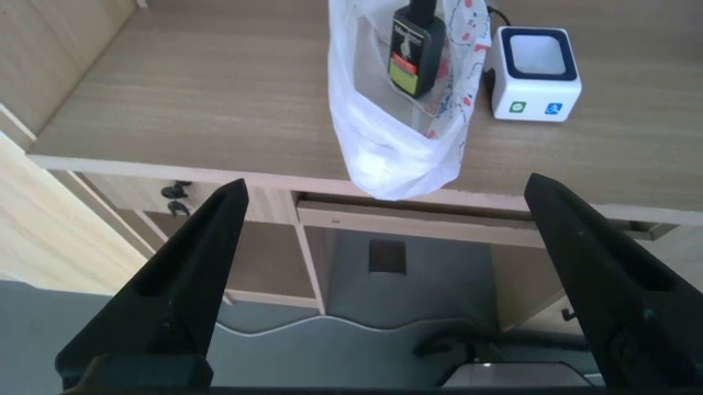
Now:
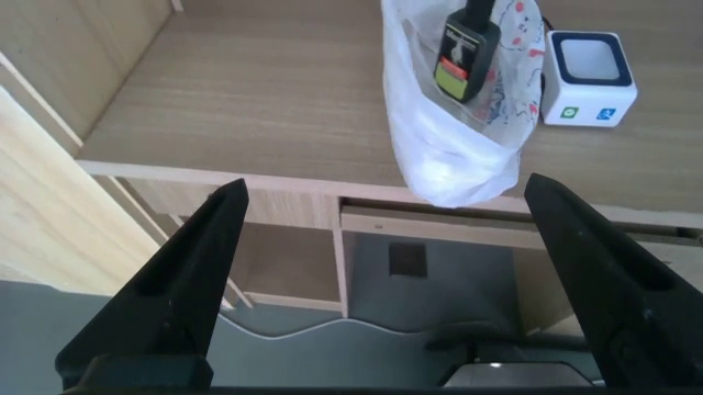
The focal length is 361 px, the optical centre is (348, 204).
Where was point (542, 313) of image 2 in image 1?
[515, 309]
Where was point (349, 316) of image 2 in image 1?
[327, 313]
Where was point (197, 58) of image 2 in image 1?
[157, 55]
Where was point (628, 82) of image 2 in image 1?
[574, 77]
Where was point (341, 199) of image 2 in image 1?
[294, 193]
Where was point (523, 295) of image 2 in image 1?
[499, 292]
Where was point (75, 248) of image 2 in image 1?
[45, 244]
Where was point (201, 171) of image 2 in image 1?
[154, 166]
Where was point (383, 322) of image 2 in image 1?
[361, 318]
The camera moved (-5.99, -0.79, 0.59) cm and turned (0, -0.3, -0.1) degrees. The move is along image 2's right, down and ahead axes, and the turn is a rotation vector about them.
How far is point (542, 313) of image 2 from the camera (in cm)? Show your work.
In image 1: (515, 309)
Lens distortion: small
Corrected for the turn = (515, 309) rotated by (0, 0.3, 0.1) degrees = (517, 310)
Shift in x = 517 - 542 = -25 px
Pixels from centre = 517 - 348 = 169 px
Depth = (focal length · move right - pixels from centre · move ahead) / shift = (361 · (-5.99) - 169 · 0.59) / (-25) = (-2162.39 - 99.71) / (-25) = -2262.1 / (-25) = 90.5 cm
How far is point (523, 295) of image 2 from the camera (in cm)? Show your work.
In image 1: (499, 292)
Lens distortion: small
Corrected for the turn = (499, 292) rotated by (0, 0.3, 0.1) degrees = (501, 292)
Shift in x = 501 - 523 = -22 px
Pixels from centre = 501 - 348 = 153 px
Depth = (focal length · move right - pixels from centre · move ahead) / shift = (361 · (-5.99) - 153 · 0.59) / (-22) = (-2162.39 - 90.27) / (-22) = -2252.66 / (-22) = 102.4 cm
